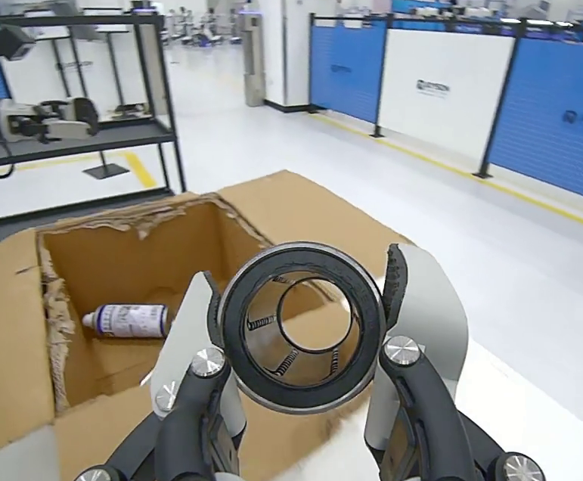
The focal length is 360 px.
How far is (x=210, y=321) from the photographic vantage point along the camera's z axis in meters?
0.10

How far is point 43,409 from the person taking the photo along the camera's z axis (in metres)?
0.25

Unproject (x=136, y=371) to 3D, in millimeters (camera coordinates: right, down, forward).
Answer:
(-195, 166, 465)

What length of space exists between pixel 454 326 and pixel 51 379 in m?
0.30

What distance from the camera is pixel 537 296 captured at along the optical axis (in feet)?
5.29

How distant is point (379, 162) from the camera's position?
3.25m

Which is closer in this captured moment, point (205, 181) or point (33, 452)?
point (33, 452)

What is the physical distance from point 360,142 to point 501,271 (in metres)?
2.32

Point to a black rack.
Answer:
(60, 146)

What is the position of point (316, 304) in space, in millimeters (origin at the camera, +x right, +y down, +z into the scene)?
(21, 67, 361)

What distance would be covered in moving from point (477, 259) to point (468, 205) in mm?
744

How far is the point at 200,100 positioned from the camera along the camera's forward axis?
5.08 m

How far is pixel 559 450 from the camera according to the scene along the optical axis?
0.34 m

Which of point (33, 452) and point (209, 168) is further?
point (209, 168)

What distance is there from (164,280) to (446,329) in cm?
53.0

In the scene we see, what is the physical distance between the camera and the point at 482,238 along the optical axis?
209.4 centimetres

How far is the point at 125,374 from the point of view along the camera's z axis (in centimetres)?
46.2

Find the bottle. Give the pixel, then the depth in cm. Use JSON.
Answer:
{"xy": [123, 320], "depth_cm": 48.4}

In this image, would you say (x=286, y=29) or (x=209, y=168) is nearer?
(x=209, y=168)
